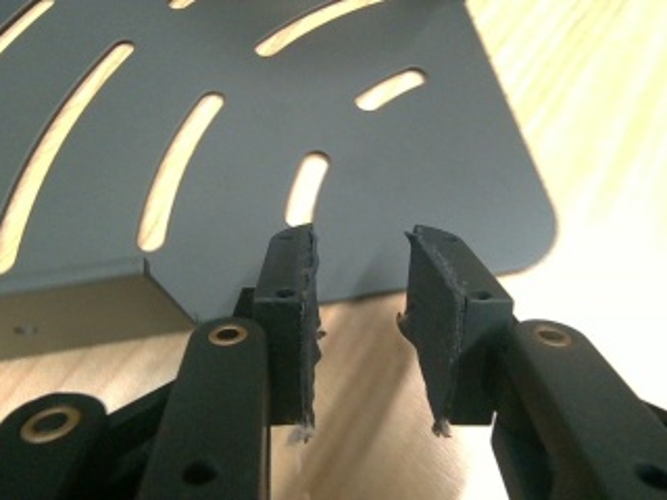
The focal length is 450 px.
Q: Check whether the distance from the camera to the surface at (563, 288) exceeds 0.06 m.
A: Yes.
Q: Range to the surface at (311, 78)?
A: About 0.148 m.
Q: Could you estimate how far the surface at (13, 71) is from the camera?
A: Estimated at 0.148 m.
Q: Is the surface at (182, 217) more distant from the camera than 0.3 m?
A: No.
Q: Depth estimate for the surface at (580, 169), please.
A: Maybe 0.137 m.
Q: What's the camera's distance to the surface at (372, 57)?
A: Depth: 0.152 m.
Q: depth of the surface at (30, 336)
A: Looks like 0.099 m.
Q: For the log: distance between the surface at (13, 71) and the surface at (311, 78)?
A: About 0.100 m, straight-line.
